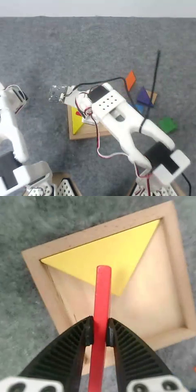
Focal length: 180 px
Q1. What's the distance from my viewpoint to the seated yellow triangle at (114,253)?
A1. Maybe 144 mm.

Q2. How far is the spot at (45,304) from me, looking through this camera?
A2. 164 mm, roughly.

Q3. Kindly provide the distance between the spot at (64,339) and the seated yellow triangle at (114,253).
A3. I'd say 76 mm.

Q4. Camera-to-spot at (16,294) range?
A4. I'd say 161 mm.

Q5. What is the depth value of the spot at (37,287)?
A5. The depth is 151 mm.

